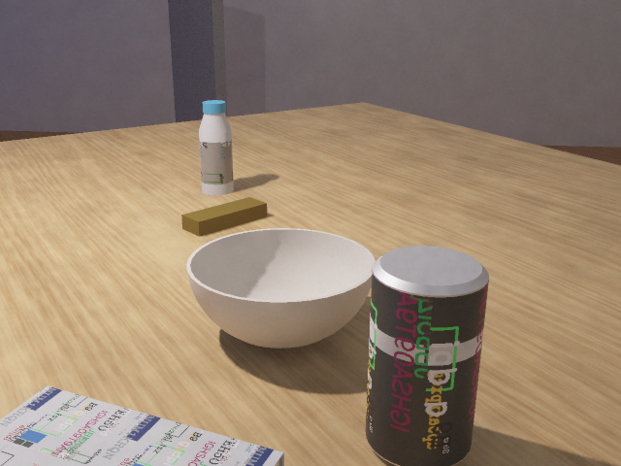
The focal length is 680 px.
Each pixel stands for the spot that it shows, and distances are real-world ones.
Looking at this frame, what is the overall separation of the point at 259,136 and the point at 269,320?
0.813 m

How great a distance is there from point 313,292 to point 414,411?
231 millimetres

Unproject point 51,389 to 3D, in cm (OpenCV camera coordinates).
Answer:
(-17.5, 10.6, 46.0)

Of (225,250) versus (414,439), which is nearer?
(414,439)

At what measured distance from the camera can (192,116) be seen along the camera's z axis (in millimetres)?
2765

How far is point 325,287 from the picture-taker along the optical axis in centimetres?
60.5

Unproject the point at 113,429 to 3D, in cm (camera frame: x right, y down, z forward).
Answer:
(-12.2, 12.1, 42.0)

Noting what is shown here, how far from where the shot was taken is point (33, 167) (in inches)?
41.32

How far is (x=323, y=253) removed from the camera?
0.614m

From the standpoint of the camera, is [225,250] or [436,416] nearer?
[436,416]

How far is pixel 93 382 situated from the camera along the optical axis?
49.4 centimetres

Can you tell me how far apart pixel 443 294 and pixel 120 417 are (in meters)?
0.220

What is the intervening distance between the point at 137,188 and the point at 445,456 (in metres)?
0.661

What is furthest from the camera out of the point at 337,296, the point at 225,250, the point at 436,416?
the point at 225,250

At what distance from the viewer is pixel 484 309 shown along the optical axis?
15.16 inches

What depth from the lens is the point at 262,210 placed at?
2.725 feet

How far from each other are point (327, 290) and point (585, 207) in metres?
0.447

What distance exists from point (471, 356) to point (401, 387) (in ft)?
0.141

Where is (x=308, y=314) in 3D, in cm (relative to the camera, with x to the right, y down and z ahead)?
(-0.2, 5.8, 48.9)

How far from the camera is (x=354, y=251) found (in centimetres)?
58.9

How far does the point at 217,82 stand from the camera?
99.52 inches

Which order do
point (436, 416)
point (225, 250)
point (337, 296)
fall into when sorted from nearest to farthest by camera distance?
point (436, 416), point (337, 296), point (225, 250)

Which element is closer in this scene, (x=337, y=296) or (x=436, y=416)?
(x=436, y=416)
